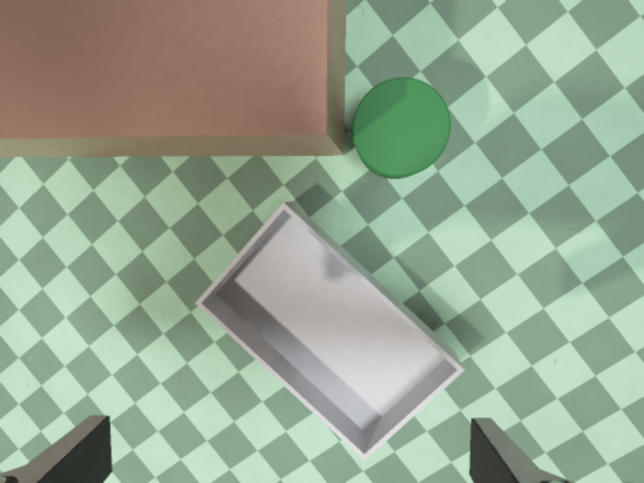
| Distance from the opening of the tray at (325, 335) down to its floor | 0.017m |
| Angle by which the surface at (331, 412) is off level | 90 deg |
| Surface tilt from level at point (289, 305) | 0 deg |
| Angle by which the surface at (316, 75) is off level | 0 deg |
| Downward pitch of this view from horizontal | 80 deg |
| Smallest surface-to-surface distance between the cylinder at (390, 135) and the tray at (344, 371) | 0.035m |
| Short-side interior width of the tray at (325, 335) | 0.059m |
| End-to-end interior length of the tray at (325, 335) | 0.103m |
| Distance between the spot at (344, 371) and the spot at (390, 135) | 0.115m |
